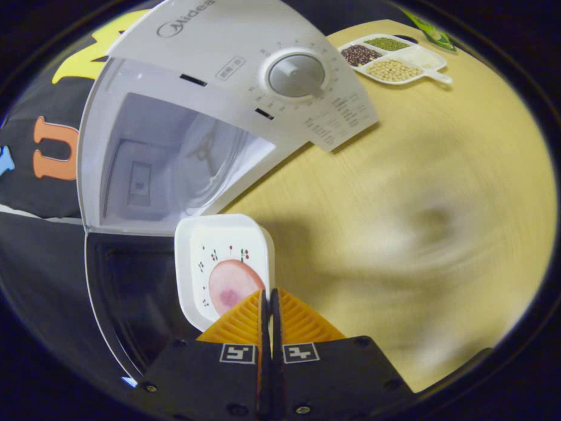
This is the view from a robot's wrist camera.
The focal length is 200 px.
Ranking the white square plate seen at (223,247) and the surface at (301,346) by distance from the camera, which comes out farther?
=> Checking the white square plate seen at (223,247) against the surface at (301,346), the farther from the camera turns out to be the white square plate seen at (223,247).
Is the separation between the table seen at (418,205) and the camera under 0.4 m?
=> Yes.
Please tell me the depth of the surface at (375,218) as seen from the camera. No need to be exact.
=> The camera sees the surface at (375,218) at a depth of 0.19 m.
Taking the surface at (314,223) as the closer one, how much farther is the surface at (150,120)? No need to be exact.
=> The extra depth of the surface at (150,120) over the surface at (314,223) is 0.13 m.
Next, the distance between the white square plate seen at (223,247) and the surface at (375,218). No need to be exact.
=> A straight line from the white square plate seen at (223,247) to the surface at (375,218) would be 0.16 m long.
